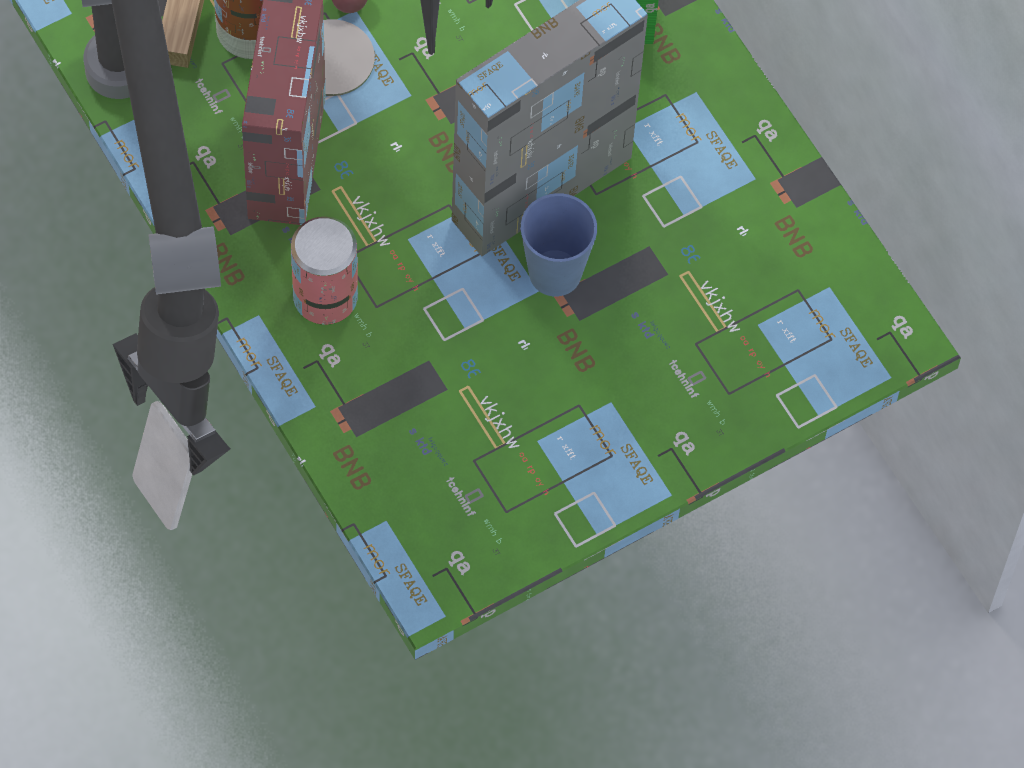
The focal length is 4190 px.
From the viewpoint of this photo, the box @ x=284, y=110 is 14ft away.
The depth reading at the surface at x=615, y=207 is 14ft.
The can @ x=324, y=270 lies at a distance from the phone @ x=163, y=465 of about 1ft.
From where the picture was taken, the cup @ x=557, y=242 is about 14ft away.
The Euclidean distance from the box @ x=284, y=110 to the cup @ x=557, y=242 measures 1ft.
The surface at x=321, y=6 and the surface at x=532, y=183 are 1ft apart.
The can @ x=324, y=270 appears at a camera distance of 14ft.
